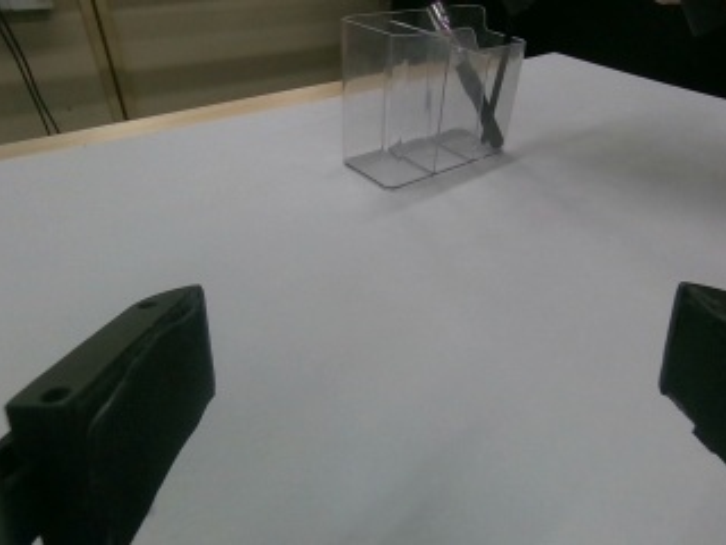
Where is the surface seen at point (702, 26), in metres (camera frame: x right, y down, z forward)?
(0.237, -0.172, 0.330)

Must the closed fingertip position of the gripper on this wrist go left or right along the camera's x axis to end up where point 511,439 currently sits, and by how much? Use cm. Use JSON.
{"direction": "right", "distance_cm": 4.1}

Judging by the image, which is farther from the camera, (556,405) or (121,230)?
(121,230)

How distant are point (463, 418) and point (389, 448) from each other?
0.108 feet

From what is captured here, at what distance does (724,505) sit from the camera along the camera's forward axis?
0.165 m

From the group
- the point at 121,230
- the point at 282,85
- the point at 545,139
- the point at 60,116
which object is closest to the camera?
the point at 121,230

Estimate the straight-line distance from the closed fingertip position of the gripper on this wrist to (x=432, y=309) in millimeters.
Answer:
134

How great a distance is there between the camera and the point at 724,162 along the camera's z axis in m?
0.400

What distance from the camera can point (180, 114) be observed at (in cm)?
50.0

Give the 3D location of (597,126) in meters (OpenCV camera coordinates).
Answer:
(0.222, -0.138, 0.452)

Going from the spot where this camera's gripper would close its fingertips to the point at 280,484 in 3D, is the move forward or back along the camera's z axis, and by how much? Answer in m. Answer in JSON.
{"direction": "forward", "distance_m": 0.058}

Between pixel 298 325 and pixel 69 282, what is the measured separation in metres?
0.121

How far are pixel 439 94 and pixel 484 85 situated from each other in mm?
44

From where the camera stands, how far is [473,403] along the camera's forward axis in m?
0.199

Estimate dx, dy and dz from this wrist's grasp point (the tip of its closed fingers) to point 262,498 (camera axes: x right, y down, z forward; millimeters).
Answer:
(-49, 69, 54)

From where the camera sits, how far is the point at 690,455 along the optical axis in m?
0.180

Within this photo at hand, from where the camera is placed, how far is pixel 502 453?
0.180 metres

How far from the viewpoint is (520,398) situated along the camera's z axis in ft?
0.660

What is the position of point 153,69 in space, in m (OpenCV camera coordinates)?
(-0.577, -0.560, 1.372)

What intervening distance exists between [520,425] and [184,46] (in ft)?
4.901

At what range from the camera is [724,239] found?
11.97 inches

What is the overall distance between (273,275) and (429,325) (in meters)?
0.087

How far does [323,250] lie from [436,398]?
116mm

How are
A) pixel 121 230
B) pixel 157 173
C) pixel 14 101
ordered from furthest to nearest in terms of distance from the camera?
pixel 14 101 → pixel 157 173 → pixel 121 230

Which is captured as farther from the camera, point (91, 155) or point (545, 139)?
point (545, 139)

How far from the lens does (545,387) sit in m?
0.206

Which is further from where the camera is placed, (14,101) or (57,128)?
(57,128)
